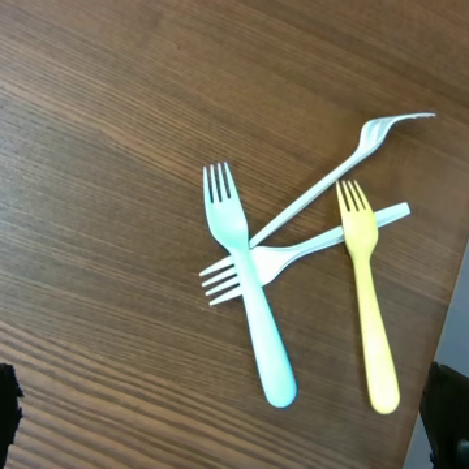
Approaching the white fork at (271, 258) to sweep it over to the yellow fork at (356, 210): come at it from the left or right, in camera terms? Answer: left
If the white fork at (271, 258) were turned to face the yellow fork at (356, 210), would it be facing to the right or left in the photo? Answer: right
